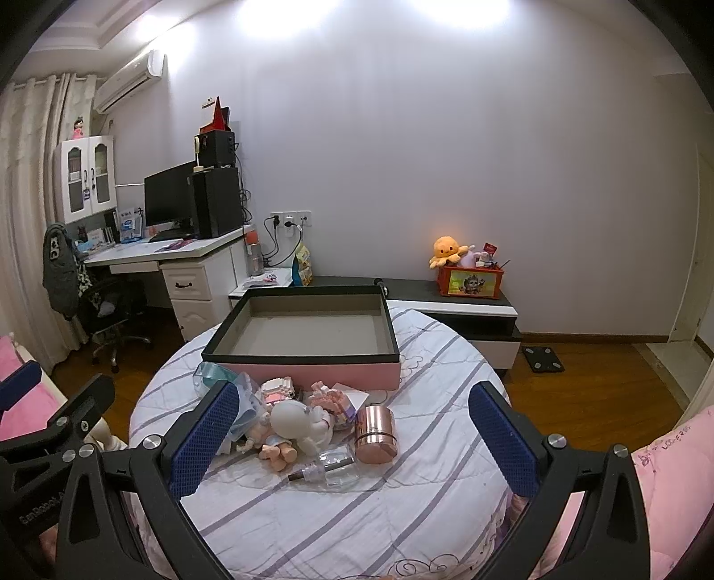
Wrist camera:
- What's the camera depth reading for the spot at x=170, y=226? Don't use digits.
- one hundred fifty-eight centimetres
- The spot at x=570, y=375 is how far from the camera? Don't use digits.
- one hundred twenty-six centimetres
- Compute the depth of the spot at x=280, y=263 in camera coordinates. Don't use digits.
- one hundred sixty-three centimetres
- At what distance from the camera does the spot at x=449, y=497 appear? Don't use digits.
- twenty-one centimetres
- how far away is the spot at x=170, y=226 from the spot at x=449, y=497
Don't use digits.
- two hundred eight centimetres
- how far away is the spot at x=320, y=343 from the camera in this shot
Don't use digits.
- forty-seven centimetres
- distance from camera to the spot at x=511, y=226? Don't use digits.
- one hundred thirty-three centimetres
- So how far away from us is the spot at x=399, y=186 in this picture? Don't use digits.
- one hundred thirty-five centimetres
